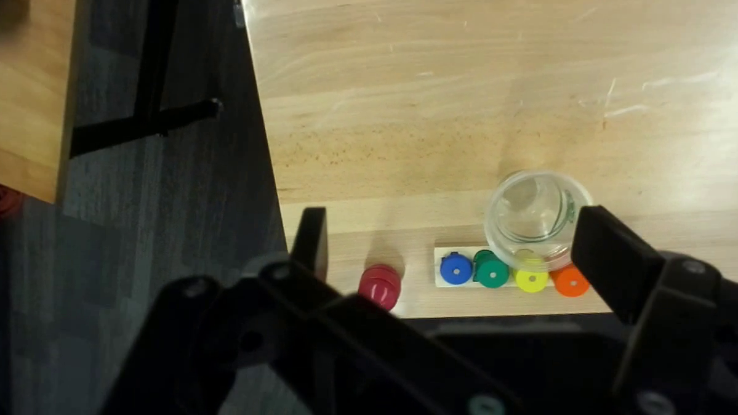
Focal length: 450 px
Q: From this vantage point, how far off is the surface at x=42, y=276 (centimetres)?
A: About 185.0 centimetres.
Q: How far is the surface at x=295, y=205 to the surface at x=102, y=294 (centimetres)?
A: Straight line: 162.9 centimetres.
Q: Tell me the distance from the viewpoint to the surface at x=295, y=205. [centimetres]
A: Depth: 56.5 centimetres.
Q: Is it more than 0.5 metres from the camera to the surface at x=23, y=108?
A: yep
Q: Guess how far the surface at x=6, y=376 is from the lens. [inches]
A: Looks like 81.3 inches.
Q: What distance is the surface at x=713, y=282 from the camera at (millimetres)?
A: Around 109 millimetres.
